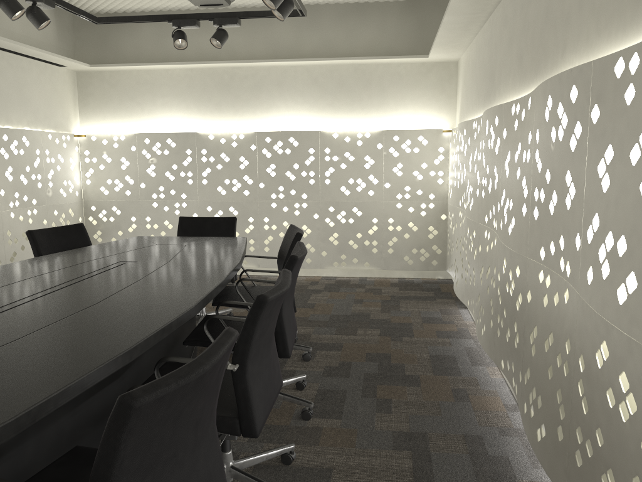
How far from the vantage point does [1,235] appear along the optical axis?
14.4 ft

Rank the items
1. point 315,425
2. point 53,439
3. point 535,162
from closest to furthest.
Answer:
1. point 53,439
2. point 535,162
3. point 315,425

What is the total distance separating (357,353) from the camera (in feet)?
10.9

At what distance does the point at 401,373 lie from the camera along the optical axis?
9.88 feet

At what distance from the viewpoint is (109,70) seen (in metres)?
5.45

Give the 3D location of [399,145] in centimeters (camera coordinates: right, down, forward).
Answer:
(72, -87, 509)

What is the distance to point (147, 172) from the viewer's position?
543 centimetres

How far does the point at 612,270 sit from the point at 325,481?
1244 mm

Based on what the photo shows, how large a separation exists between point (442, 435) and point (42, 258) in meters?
2.12

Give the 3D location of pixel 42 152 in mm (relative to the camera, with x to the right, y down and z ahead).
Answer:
(-2449, -781, 4897)

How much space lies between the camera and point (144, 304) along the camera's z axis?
1.91m

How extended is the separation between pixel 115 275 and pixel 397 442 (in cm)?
139

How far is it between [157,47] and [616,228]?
5.00 meters

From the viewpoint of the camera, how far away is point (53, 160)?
5.16m

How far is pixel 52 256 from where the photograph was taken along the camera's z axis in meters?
2.90

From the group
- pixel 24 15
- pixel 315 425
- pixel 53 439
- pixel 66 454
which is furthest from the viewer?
pixel 24 15

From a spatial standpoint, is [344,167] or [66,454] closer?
[66,454]

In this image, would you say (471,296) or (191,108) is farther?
(191,108)

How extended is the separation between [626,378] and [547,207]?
702 mm

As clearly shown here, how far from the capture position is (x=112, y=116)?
5.53m

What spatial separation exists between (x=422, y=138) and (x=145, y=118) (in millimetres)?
2714

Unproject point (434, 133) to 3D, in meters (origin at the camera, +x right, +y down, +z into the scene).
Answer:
(1.03, -0.97, 5.04)
